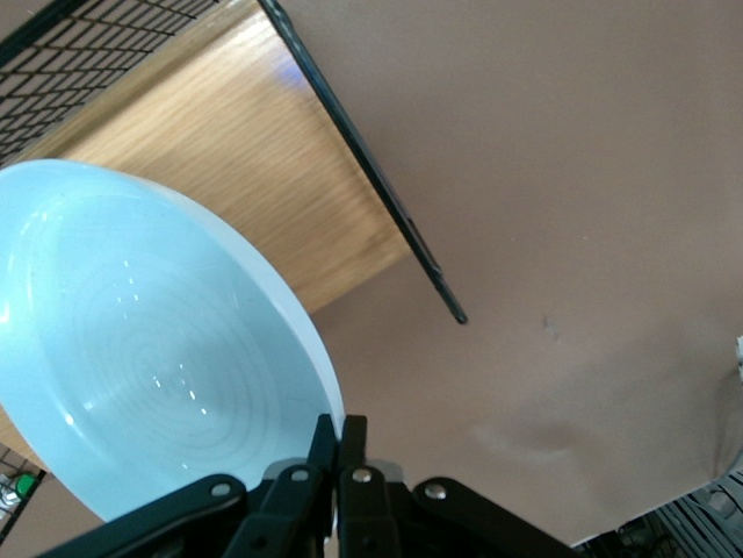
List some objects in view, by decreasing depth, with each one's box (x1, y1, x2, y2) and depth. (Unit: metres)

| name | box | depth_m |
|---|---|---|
| green bottle cap | [14, 473, 37, 498] | 0.494 |
| black wire mesh basket | [0, 0, 218, 167] | 0.322 |
| wooden shelf | [17, 0, 410, 313] | 0.212 |

